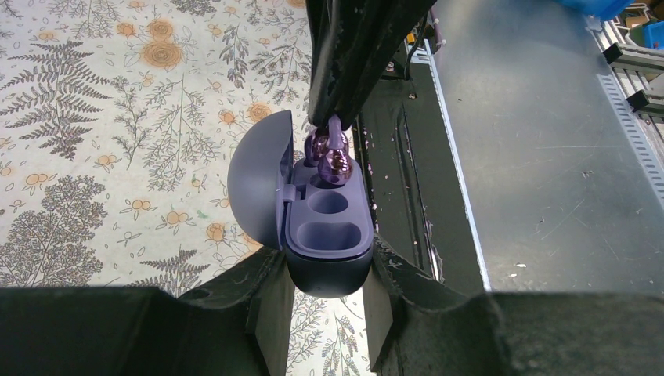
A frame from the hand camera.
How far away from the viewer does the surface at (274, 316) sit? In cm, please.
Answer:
9.7 centimetres.
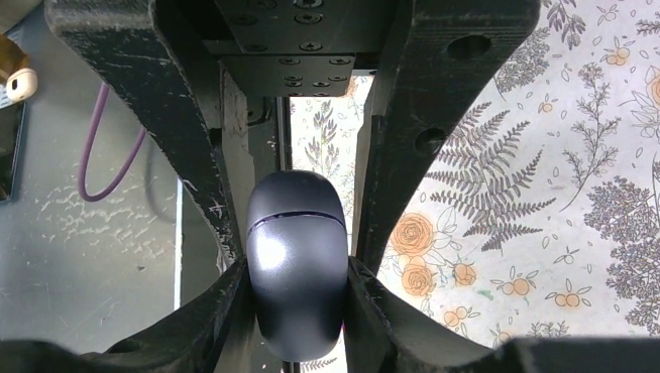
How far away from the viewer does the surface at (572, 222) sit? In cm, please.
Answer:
35.8 centimetres.
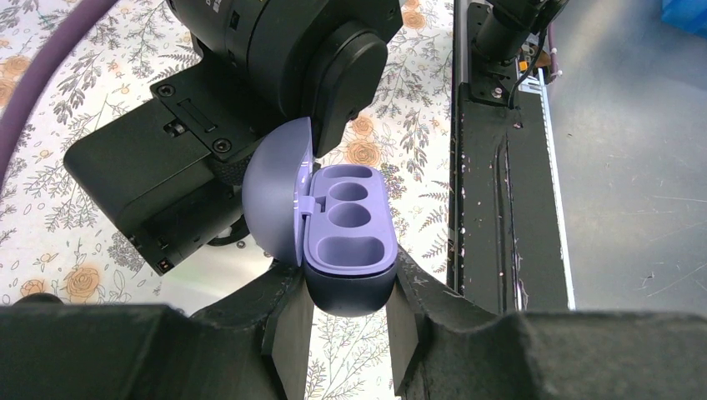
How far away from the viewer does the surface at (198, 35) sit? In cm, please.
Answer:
14.3 centimetres.
